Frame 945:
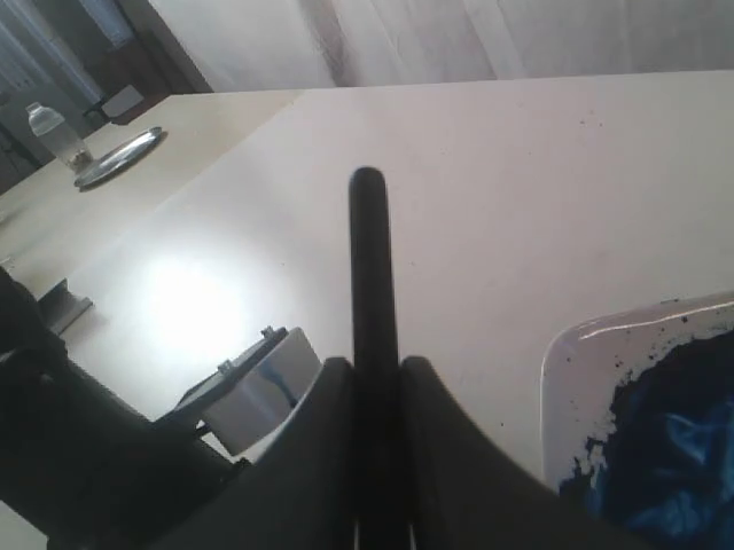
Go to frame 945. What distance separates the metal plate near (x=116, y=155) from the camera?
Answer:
151.3 cm.
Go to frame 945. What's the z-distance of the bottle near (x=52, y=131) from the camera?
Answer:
Close to 156.1 cm.
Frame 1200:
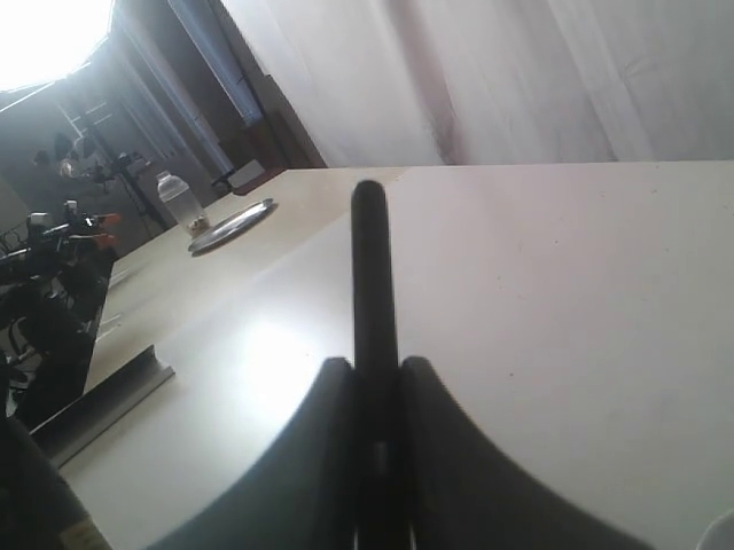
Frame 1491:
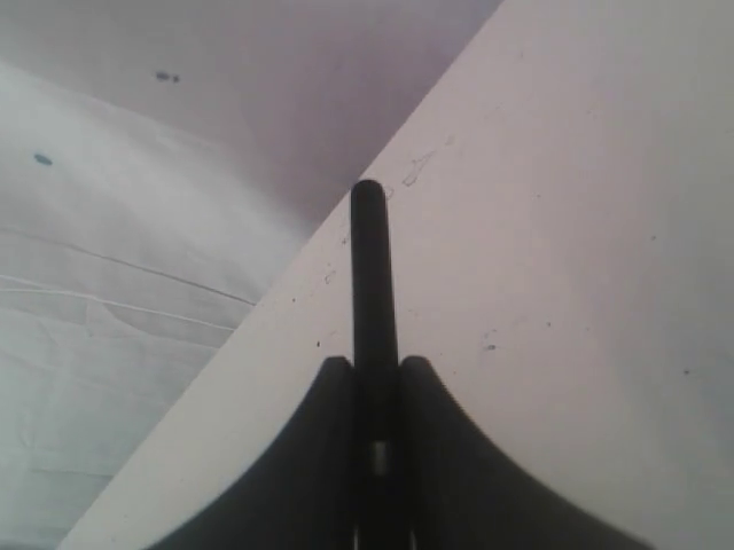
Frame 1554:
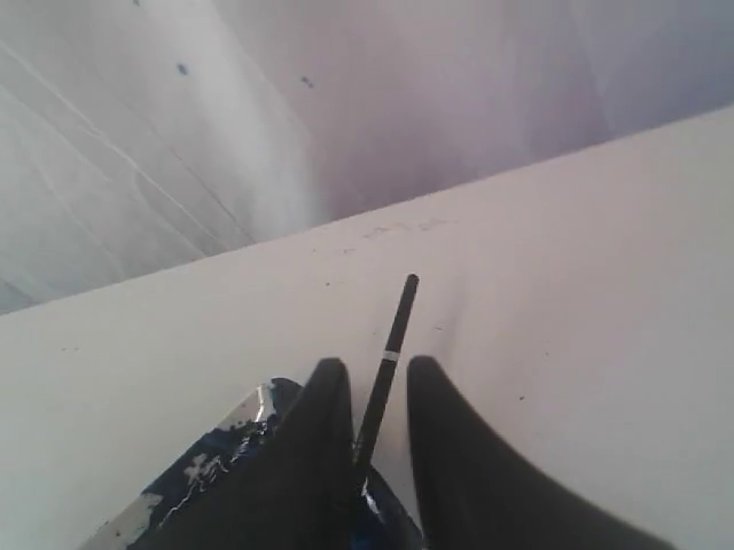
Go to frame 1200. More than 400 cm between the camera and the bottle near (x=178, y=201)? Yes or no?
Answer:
no
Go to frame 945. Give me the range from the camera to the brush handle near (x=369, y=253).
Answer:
Close to 11.7 cm.
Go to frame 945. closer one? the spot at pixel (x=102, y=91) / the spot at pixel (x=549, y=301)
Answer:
Pretty sure it's the spot at pixel (x=549, y=301).
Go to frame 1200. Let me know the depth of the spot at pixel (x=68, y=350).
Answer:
Approximately 120.9 cm.
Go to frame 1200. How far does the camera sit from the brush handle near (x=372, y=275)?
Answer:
About 12.2 cm from the camera.
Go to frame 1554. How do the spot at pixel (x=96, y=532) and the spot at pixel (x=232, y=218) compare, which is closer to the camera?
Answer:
The spot at pixel (x=96, y=532) is closer to the camera.
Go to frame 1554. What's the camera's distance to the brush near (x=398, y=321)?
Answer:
The brush near (x=398, y=321) sits about 36.0 cm away.
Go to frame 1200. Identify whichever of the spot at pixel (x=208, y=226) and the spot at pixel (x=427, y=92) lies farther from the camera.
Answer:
The spot at pixel (x=208, y=226) is the farther one.
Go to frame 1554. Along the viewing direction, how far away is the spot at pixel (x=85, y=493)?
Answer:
43.8 cm from the camera.
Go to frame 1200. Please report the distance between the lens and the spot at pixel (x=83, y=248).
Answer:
It's roughly 121.3 cm from the lens.
